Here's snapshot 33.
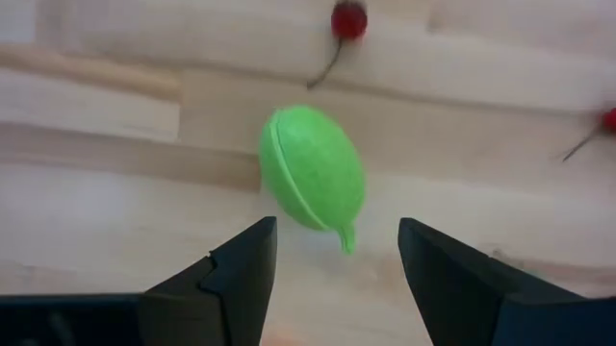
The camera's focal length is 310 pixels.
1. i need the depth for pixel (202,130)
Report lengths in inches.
7.3 inches
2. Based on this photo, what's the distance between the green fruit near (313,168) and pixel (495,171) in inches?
5.0 inches
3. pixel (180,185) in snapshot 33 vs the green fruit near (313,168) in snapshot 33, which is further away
pixel (180,185) in snapshot 33
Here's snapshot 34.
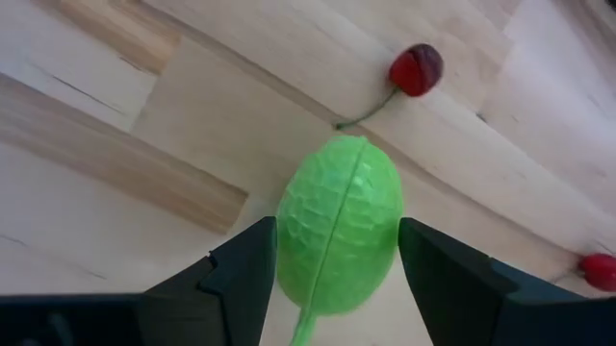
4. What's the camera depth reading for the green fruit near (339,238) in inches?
4.1 inches
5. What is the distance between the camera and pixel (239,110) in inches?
5.1 inches
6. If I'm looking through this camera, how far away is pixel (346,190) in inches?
4.1 inches
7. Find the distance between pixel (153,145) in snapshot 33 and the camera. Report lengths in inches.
7.3 inches
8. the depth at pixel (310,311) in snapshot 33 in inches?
8.0 inches
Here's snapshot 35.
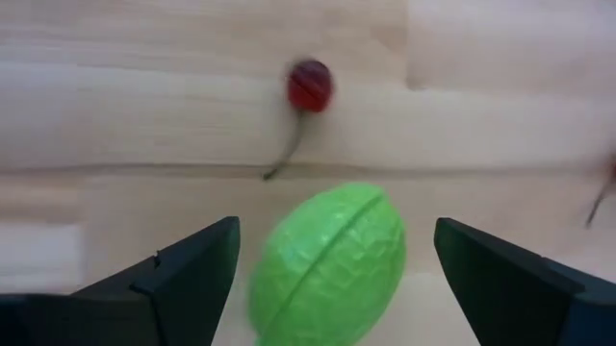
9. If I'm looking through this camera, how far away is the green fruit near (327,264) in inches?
4.0 inches
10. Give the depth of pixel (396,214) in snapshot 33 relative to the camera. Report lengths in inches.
7.8 inches
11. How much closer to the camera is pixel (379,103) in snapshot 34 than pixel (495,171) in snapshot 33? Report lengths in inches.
2.0 inches
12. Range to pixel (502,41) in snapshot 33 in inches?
7.3 inches
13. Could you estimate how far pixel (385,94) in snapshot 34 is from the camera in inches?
5.8 inches
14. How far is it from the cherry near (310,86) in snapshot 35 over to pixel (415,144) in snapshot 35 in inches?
2.4 inches
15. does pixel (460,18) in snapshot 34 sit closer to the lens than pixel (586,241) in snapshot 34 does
yes
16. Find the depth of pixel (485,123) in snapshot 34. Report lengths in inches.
6.5 inches
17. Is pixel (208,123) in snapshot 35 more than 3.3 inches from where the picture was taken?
yes
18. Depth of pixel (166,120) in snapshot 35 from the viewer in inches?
5.1 inches
